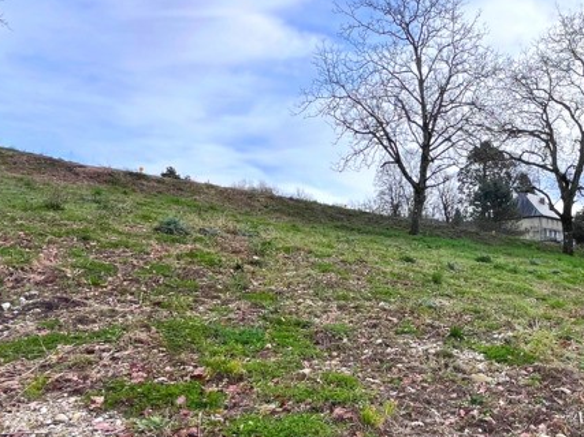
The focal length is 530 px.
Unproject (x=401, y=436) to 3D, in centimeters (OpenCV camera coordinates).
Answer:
(90, 174, 399)

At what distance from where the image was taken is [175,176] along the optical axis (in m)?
24.1

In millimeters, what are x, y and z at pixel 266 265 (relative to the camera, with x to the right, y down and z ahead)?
(-242, 846, 9535)

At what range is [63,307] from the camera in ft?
22.0

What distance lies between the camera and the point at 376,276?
9.56 m

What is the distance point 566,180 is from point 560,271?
38.1ft

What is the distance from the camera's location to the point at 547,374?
5.03 m

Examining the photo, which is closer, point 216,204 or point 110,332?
point 110,332

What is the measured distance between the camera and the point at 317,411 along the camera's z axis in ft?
14.4

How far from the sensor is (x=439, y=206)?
48.4 m

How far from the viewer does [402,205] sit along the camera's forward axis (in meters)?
43.0

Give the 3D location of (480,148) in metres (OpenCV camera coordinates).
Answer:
(9.04, -3.32, 23.52)

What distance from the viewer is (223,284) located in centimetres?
807

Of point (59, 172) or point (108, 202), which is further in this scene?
point (59, 172)

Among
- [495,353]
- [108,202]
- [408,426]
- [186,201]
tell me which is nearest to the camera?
[408,426]

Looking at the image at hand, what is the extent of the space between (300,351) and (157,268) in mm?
3491

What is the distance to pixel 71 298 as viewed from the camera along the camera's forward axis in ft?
23.0

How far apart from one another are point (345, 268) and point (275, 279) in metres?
1.84

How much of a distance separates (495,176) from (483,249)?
9149 mm

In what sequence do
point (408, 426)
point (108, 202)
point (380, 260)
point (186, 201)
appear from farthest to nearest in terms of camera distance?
point (186, 201) → point (108, 202) → point (380, 260) → point (408, 426)

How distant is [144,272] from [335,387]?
4.25 metres

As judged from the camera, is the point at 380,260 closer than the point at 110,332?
No

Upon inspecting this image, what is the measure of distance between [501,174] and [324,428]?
978 inches
